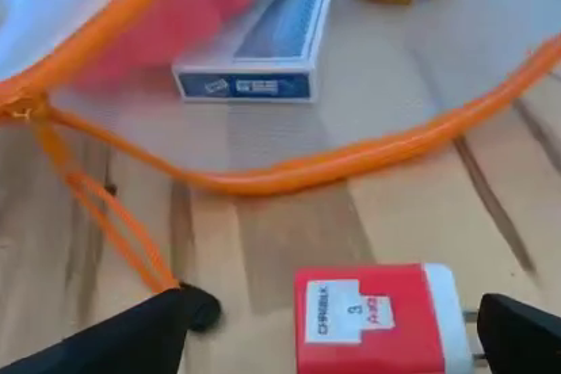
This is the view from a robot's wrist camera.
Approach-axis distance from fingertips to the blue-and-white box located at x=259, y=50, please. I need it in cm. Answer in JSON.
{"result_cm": 12.9}
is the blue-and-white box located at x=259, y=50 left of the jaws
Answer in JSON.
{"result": true}
